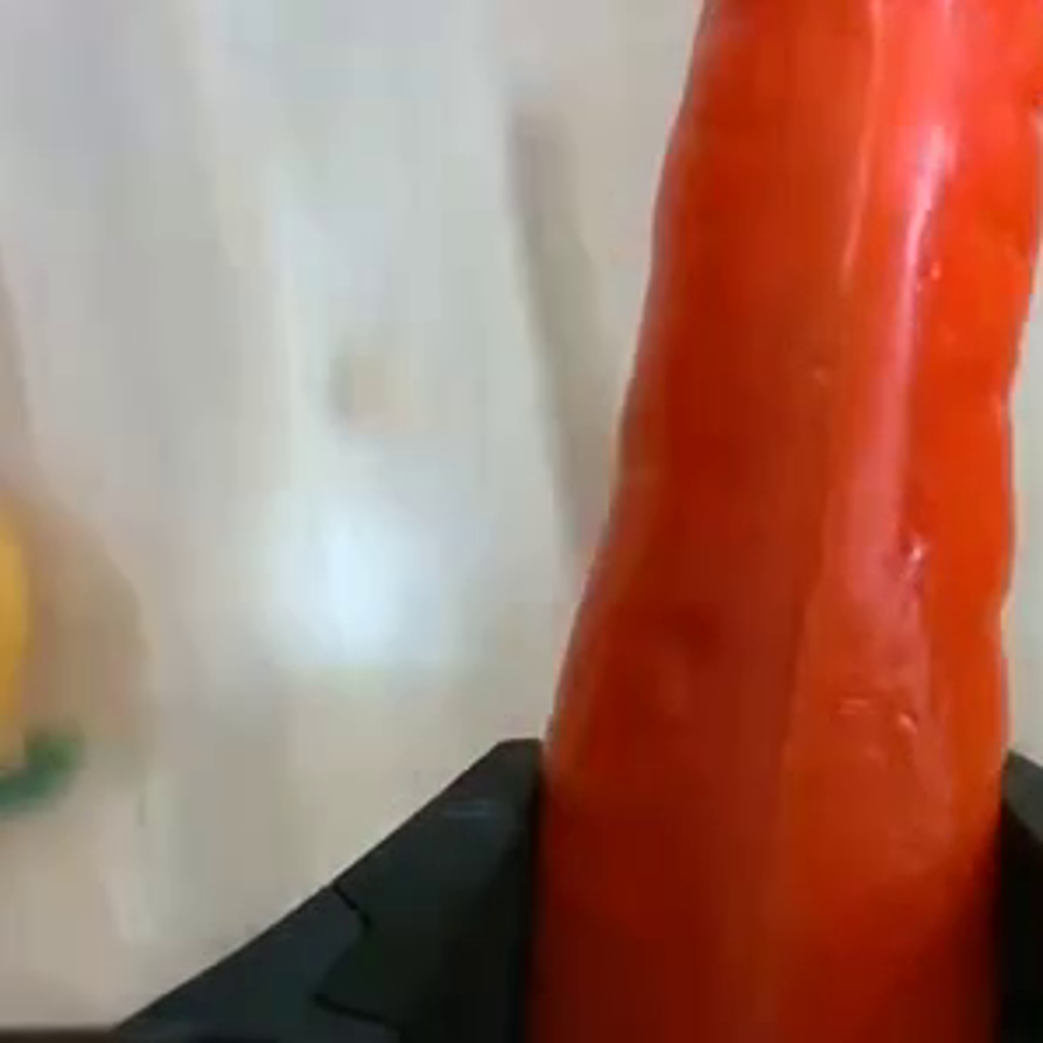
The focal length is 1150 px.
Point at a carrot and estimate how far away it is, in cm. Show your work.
Location: (778, 733)
Edge pixels: (584, 601), (1000, 628)
Size in pixels = sqrt((1000 - 584)^2 + (628 - 601)^2) = 417 px
True size: about 3.1 cm
Distance from the camera = focal length * true size / size in pixels = 1150 * 3.1 / 417 = 8.5 cm
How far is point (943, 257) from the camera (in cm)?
8.1
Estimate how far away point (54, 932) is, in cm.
19.2
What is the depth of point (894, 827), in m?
0.08
